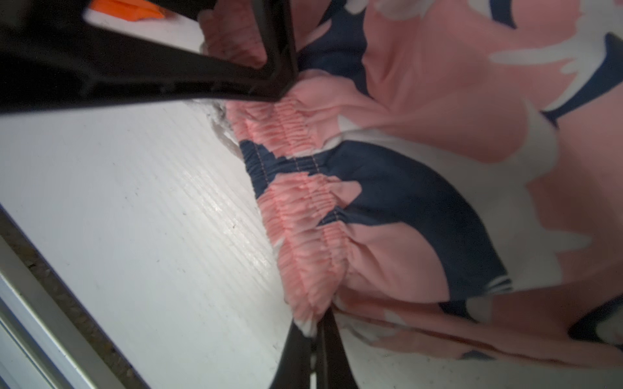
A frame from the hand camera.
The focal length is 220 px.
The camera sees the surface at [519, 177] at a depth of 4 inches.
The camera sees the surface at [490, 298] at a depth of 4 inches.
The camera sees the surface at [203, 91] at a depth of 3 inches.
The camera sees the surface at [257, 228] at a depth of 5 inches.
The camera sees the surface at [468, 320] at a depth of 4 inches.
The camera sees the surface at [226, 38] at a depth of 4 inches.
